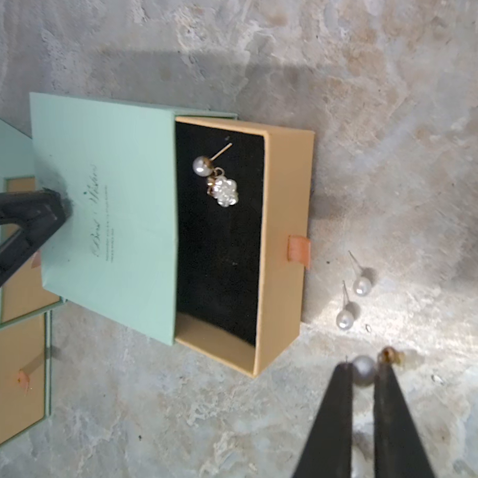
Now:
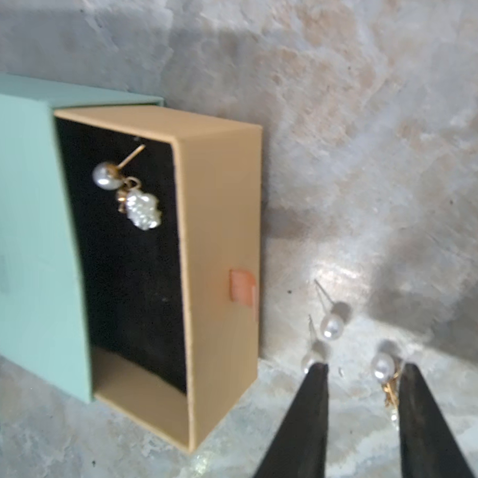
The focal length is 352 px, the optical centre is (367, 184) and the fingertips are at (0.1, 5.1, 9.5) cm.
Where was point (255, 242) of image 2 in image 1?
[305, 220]
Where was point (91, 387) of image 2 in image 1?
[173, 332]
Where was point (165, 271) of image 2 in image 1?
[236, 240]
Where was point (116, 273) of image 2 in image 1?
[195, 246]
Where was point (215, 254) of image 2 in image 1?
[281, 221]
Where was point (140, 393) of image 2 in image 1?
[210, 338]
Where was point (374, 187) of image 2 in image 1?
[396, 175]
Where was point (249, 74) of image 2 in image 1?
[305, 96]
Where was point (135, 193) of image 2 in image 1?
[221, 179]
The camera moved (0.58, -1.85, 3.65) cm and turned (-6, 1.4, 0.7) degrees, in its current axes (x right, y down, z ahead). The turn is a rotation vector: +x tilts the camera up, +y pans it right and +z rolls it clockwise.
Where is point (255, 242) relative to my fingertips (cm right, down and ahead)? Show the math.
Same point in image 1: (305, 220)
Lens distortion: small
Without the rotation = (305, 220) rotated by (6, -1.4, -0.7) degrees = (297, 184)
Shift in y = 184 − 242 = -58 px
Pixels from centre = 184 − 184 = 0 px
Depth = (focal length × move down − pixels from centre × move ahead) / shift = (352 × (-1.85) − 0 × 3.65) / (-58) = (-651.2 − 0) / (-58) = -651.2 / (-58) = 11.2 cm
Right of the camera = (x − centre x) × depth / focal length = (255 − 367) × 11.2 / 352 = -3.6 cm
Down from the camera = (y − centre y) × depth / focal length = (242 − 184) × 11.2 / 352 = 1.8 cm
Offset = (right, down, depth) − fingertips = (-3.6, 1.8, 11.2) − (0.1, 5.1, 9.5) = (-3.7, -3.3, 1.7) cm
Would closing now pinch that exact spot? no
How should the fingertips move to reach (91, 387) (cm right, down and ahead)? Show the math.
Same point in image 1: (173, 332)
Lens distortion: small
Without the rotation = (173, 332) rotated by (6, -1.4, -0.7) degrees = (171, 294)
Shift in y = 294 − 387 = -93 px
Pixels from centre = 294 − 184 = 110 px
Depth = (focal length × move down − pixels from centre × move ahead) / shift = (352 × (-1.85) − 110 × 3.65) / (-93) = (-651.2 − 401.5) / (-93) = -1052.7 / (-93) = 11.3 cm
Right of the camera ≈ -8.9 cm
Down from the camera ≈ 6.1 cm
Offset = (right, down, depth) − fingertips = (-8.9, 6.1, 11.3) − (0.1, 5.1, 9.5) = (-9.0, 1.0, 1.8) cm
Would closing now pinch that exact spot? no
